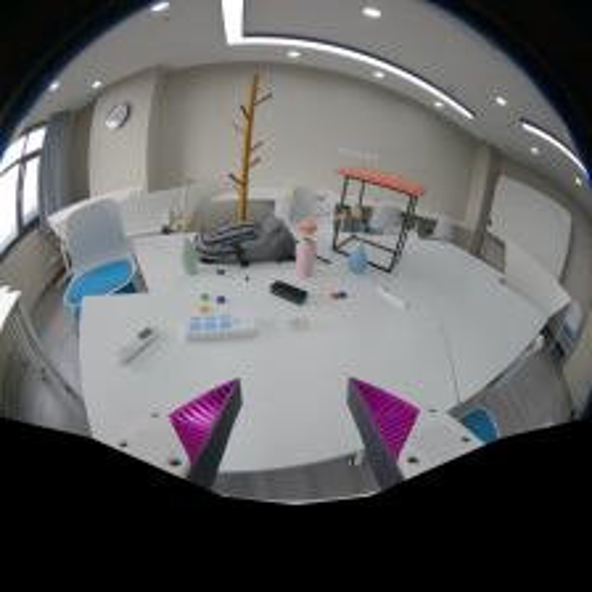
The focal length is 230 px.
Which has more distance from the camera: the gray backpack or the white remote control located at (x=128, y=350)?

The gray backpack.

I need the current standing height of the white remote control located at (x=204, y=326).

32 millimeters.

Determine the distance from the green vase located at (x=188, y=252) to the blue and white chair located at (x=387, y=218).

2607 millimeters.

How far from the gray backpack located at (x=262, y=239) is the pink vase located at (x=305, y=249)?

213 millimeters.

